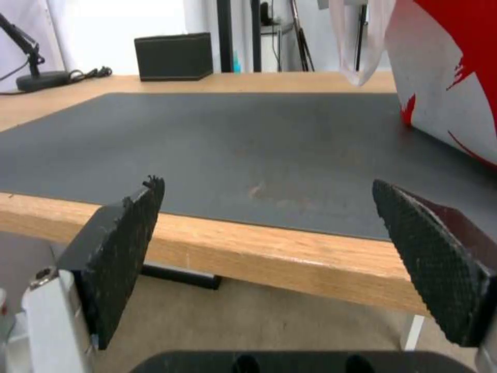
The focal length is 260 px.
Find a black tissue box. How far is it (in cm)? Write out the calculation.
Location: (175, 57)
Edge pixels: (138, 61), (211, 55)
Apparent size = sqrt((211 - 138)^2 + (61 - 55)^2) = 73 px
True size ≈ 22.2 cm
Distance from the camera = focal length * true size / apparent size = 260 * 22.2 / 73 = 79.1 cm
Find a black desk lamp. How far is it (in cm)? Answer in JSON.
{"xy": [39, 81], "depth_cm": 78.1}
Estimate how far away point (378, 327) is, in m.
1.056
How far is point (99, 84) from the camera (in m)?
0.808
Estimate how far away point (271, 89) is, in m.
0.620
